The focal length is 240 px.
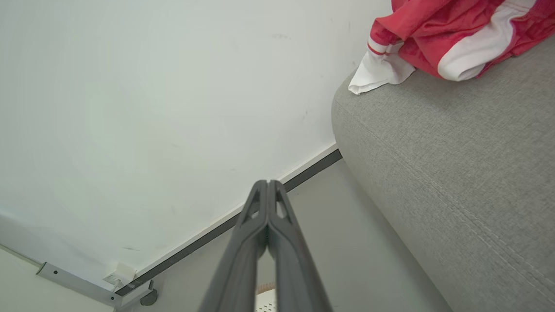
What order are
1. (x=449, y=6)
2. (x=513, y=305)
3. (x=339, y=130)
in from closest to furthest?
(x=513, y=305) < (x=449, y=6) < (x=339, y=130)

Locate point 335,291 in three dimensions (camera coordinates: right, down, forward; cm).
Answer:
(13.2, 31.3, 52.3)

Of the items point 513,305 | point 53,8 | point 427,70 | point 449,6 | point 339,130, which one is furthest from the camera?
point 53,8

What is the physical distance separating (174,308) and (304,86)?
86.4cm

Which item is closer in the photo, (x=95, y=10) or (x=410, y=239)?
(x=410, y=239)

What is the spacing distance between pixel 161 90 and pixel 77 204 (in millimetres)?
529

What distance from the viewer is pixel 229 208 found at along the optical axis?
2.848 ft

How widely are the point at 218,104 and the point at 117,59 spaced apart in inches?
10.53

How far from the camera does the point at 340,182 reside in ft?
2.478

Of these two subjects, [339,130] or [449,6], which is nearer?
[449,6]

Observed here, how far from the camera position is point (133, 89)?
625 millimetres

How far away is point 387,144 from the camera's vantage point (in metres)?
0.290

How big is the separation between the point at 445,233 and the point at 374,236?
38.9 centimetres

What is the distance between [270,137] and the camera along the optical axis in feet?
2.465

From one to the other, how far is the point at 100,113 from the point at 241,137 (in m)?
0.396

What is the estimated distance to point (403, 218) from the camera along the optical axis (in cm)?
26.9

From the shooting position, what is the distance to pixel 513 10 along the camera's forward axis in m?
0.196

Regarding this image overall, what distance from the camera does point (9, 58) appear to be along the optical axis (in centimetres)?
54.2

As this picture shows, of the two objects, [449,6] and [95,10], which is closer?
[449,6]

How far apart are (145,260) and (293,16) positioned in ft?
3.430

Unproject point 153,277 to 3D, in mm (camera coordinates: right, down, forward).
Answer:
(-553, 539, 985)

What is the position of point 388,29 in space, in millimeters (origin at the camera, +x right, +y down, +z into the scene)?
(124, -141, 273)

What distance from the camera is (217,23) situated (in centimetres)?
58.2
